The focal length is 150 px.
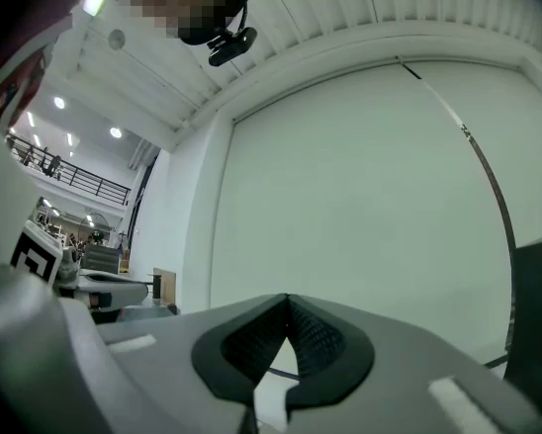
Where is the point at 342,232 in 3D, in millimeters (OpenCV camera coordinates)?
(319, 71, 620)

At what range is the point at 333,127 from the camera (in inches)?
31.64

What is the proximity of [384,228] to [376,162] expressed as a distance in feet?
1.102

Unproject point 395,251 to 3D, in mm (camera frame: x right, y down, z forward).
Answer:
(494, 139, 474)

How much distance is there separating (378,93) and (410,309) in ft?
4.151

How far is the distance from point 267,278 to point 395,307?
24.09 inches

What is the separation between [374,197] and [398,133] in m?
0.410

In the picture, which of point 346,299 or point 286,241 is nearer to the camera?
point 346,299

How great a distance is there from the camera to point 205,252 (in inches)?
40.93

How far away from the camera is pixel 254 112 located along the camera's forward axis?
1.369m

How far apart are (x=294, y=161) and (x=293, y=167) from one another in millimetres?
44

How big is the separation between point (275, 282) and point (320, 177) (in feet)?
1.977

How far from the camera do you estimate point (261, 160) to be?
3.473ft

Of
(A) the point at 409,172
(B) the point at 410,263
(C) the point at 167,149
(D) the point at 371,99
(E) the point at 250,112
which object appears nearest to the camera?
(B) the point at 410,263

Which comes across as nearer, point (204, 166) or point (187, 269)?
point (187, 269)

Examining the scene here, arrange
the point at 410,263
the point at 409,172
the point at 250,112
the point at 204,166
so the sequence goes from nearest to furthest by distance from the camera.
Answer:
the point at 410,263
the point at 409,172
the point at 204,166
the point at 250,112

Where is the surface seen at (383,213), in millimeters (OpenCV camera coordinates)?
(480, -19, 540)

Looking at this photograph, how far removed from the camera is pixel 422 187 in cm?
46.0

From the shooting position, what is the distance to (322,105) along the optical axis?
910 mm

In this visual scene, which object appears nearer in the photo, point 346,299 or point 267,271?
point 346,299

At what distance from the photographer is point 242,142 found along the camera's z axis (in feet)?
4.205

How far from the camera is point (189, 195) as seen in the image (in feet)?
3.590

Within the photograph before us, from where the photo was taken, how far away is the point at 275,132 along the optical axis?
1.079 m
